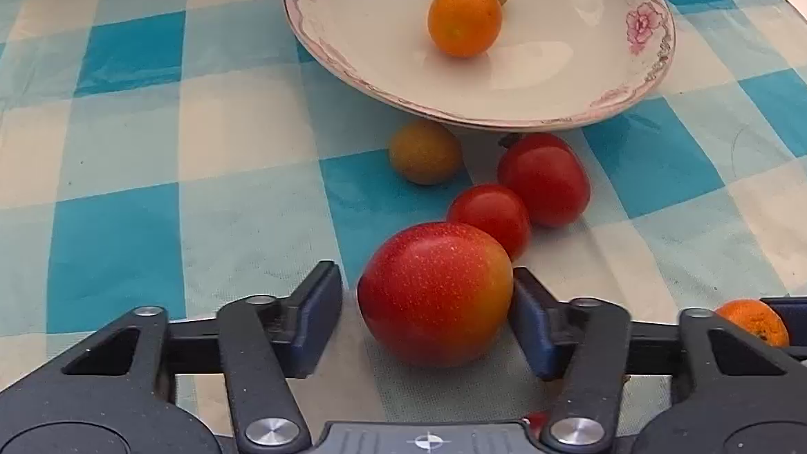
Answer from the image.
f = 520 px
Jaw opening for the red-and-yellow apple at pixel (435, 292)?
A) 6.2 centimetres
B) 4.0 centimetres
B)
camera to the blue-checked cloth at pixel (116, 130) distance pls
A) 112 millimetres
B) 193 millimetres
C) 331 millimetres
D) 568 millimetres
B)
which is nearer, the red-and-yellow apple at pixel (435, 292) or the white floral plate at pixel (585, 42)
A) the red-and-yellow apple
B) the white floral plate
A)
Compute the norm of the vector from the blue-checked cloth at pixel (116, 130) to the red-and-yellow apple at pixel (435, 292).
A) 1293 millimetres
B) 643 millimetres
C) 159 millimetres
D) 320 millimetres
C)
